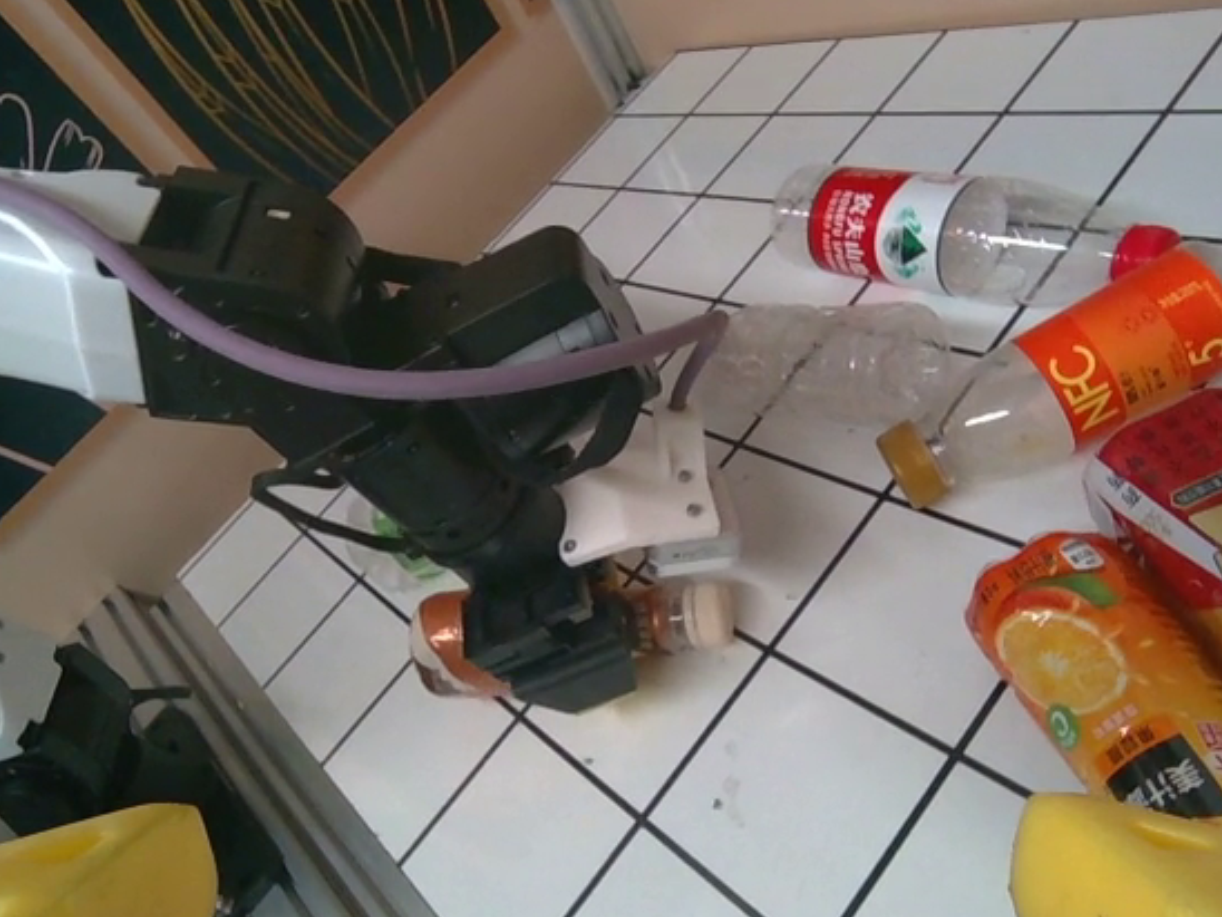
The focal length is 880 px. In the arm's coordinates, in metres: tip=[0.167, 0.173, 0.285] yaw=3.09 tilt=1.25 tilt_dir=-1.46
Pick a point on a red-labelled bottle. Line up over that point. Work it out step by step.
Red-labelled bottle: at (1214, 498)
Spot straight below the gripper: below the image
Offset right in the image ≈ 0.132 m
Offset up in the image ≈ 0.170 m
Image right, in the arm's axes = (cos(yaw), sin(yaw)) = (cos(3.09), sin(3.09)) = (-0.999, 0.052)
Image up, in the arm's axes = (-sin(yaw), cos(yaw)) = (-0.052, -0.999)
Move = offset right × image right + offset up × image up = 0.132 × (-0.999, 0.052) + 0.170 × (-0.052, -0.999) = (-0.141, -0.163) m
Target = tip + move = (0.167, 0.173) + (-0.141, -0.163) = (0.026, 0.010) m
Distance to move = √((-0.141)² + (-0.163)²) = 0.216 m
Lined up already (within 0.02 m)? 0.216 ≥ 0.02, so no
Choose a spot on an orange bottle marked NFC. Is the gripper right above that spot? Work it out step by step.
Orange bottle marked NFC: at (1093, 380)
Spot straight below the gripper: below the image
Offset right in the image ≈ 0.124 m
Offset up in the image ≈ 0.255 m
Image right, in the arm's axes = (cos(yaw), sin(yaw)) = (cos(3.09), sin(3.09)) = (-0.999, 0.052)
Image up, in the arm's axes = (-sin(yaw), cos(yaw)) = (-0.052, -0.999)
Move = offset right × image right + offset up × image up = 0.124 × (-0.999, 0.052) + 0.255 × (-0.052, -0.999) = (-0.137, -0.248) m
Target = tip + move = (0.167, 0.173) + (-0.137, -0.248) = (0.030, -0.075) m
Distance to move = √((-0.137)² + (-0.248)²) = 0.283 m
Lined up (within 0.02 m)? 0.283 ≥ 0.02, so no
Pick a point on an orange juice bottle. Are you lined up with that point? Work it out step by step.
Orange juice bottle: at (1093, 670)
Spot straight below the gripper: below the image
Offset right in the image ≈ 0.075 m
Offset up in the image ≈ 0.123 m
Image right, in the arm's axes = (cos(yaw), sin(yaw)) = (cos(3.09), sin(3.09)) = (-0.999, 0.052)
Image up, in the arm's axes = (-sin(yaw), cos(yaw)) = (-0.052, -0.999)
Move = offset right × image right + offset up × image up = 0.075 × (-0.999, 0.052) + 0.123 × (-0.052, -0.999) = (-0.081, -0.119) m
Target = tip + move = (0.167, 0.173) + (-0.081, -0.119) = (0.086, 0.054) m
Distance to move = √((-0.081)² + (-0.119)²) = 0.144 m
Lined up (within 0.02 m)? 0.144 ≥ 0.02, so no
